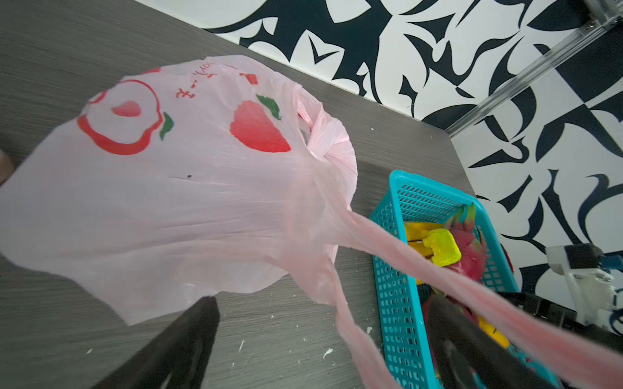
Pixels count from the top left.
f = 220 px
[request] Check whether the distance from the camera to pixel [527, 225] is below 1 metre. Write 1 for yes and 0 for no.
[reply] 1
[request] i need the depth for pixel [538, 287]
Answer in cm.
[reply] 59.0
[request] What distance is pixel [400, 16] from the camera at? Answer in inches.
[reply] 19.5
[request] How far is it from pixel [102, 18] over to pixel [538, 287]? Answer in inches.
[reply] 42.9
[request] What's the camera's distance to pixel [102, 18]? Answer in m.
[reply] 0.338
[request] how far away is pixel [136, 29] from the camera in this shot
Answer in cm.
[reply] 35.9
